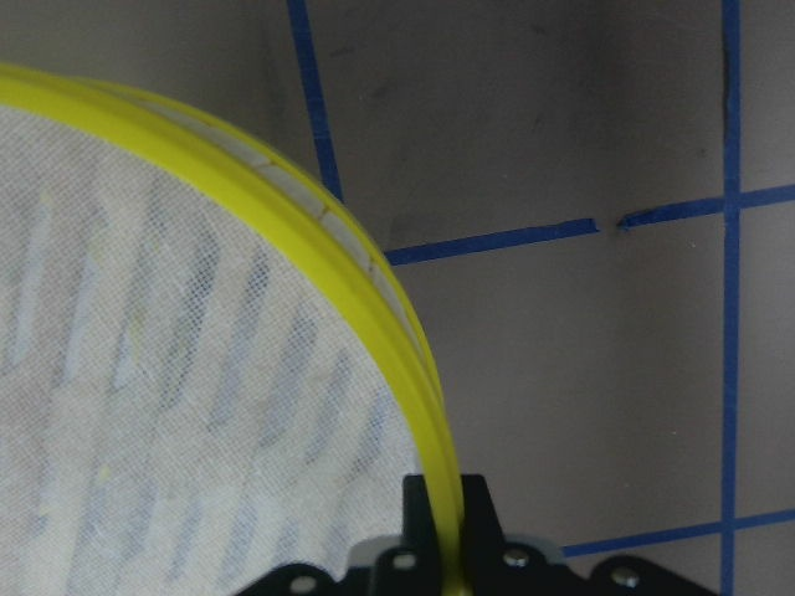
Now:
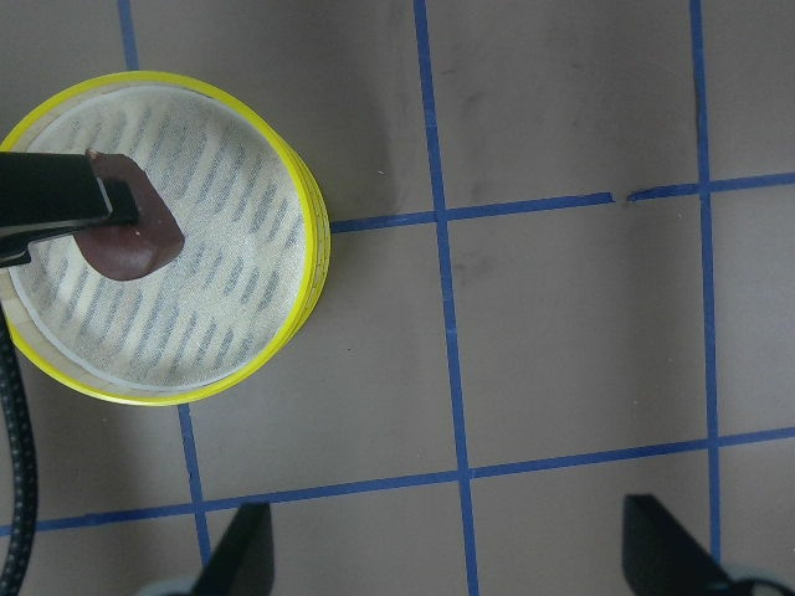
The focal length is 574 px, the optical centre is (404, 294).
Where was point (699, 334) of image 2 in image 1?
[715, 399]
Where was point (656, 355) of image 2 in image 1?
[655, 428]
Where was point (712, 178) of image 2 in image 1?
[743, 188]
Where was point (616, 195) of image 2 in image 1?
[601, 222]
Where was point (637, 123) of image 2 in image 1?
[634, 113]
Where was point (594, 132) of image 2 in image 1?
[568, 131]
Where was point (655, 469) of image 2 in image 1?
[650, 559]
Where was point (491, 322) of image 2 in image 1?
hidden
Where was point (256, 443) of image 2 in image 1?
hidden
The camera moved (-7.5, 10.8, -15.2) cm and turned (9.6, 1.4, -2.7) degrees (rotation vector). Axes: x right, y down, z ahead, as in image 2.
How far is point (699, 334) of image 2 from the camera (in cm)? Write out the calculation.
In image 1: (715, 399)
Lens distortion: small
With the camera's turn undone = (715, 399) rotated by (-9.6, -1.4, 2.7) degrees = (704, 515)
Shift in y = 515 - 334 = 181 px
Pixels from centre = 515 - 294 = 221 px
Depth = (focal length * move down - pixels from centre * move ahead) / shift = (574 * 10.8 - 221 * (-15.2)) / 181 = (6199.2 - (-3359.2)) / 181 = 9558.4 / 181 = 52.8 cm
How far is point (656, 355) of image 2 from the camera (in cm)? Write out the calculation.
In image 1: (655, 428)
Lens distortion: small
With the camera's turn undone = (655, 428) rotated by (-9.6, -1.4, 2.7) degrees = (643, 545)
Shift in y = 545 - 355 = 190 px
Pixels from centre = 545 - 294 = 251 px
Depth = (focal length * move down - pixels from centre * move ahead) / shift = (574 * 10.8 - 251 * (-15.2)) / 190 = (6199.2 - (-3815.2)) / 190 = 10014.4 / 190 = 52.7 cm
